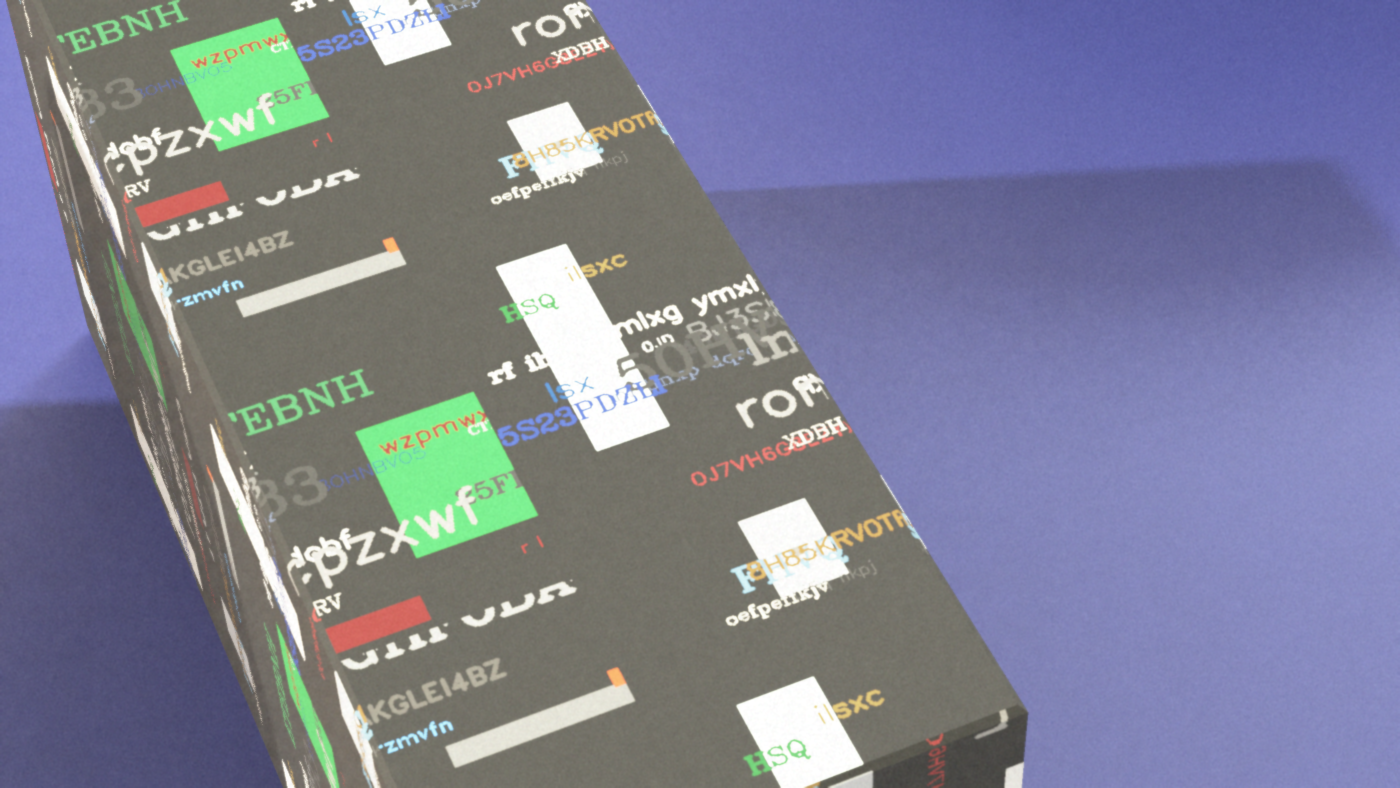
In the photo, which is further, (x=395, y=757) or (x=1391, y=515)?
(x=1391, y=515)

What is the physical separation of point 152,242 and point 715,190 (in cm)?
14.3

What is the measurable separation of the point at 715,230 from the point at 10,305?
6.13 inches

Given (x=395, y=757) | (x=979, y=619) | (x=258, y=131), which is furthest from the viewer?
(x=979, y=619)

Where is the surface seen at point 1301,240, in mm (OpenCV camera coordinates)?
(90, -23, 479)

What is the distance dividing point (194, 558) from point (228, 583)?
1.36 inches

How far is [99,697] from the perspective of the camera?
42.9 centimetres

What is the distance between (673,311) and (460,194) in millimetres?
31

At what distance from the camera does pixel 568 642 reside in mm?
324

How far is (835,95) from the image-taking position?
50.2 centimetres

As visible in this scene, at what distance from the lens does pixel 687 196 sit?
14.36 inches

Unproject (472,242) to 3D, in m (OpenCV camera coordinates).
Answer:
(-0.026, -0.017, 0.361)

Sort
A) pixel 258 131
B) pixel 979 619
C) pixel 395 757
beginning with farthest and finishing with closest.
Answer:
pixel 979 619
pixel 258 131
pixel 395 757

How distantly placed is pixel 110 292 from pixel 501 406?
0.09m

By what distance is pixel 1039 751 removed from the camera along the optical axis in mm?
420

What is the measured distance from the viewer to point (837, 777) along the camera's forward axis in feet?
1.02

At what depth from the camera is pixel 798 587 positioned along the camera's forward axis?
0.33 metres

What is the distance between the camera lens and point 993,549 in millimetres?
442

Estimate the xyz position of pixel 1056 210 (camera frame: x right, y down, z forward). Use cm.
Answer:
(5.4, -2.8, 48.4)

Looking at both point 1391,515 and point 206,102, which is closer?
point 206,102

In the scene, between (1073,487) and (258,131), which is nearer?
(258,131)

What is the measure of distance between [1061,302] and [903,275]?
0.02 m

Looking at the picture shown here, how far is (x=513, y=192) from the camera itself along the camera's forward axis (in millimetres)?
366
